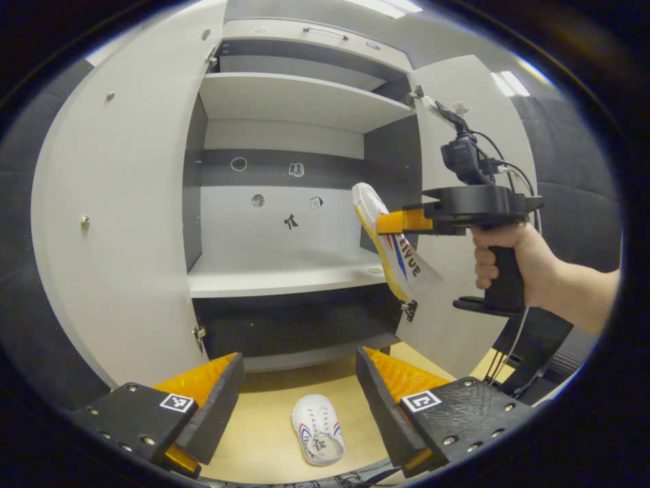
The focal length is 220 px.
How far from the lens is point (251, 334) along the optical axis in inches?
18.28

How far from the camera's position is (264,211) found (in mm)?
573

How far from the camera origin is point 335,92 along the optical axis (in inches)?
14.94

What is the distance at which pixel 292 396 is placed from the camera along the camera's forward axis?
38.5 centimetres

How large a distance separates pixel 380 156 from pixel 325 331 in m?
0.572

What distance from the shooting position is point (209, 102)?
359mm

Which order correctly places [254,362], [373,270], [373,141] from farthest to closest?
[373,141], [373,270], [254,362]

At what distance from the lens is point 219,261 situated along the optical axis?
1.533 ft

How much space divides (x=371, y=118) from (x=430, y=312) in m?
0.590

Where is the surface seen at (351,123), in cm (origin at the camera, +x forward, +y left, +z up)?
(55.6, -9.2, 40.7)

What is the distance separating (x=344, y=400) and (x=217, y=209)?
2.124ft

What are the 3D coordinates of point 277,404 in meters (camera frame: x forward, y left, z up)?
(0.350, 0.089, -0.412)

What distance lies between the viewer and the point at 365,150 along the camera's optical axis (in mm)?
644

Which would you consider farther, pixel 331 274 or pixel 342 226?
pixel 342 226

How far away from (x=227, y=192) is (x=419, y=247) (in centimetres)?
51.4

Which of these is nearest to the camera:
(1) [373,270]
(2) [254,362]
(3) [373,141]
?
(2) [254,362]

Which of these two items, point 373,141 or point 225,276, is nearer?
point 225,276

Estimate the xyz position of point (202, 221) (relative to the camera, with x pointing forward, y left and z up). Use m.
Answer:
(0.517, 0.329, 0.070)

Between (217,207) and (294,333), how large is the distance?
0.427 metres

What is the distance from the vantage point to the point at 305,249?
636mm

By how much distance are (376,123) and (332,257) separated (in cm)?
46.8

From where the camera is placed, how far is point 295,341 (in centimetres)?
45.7
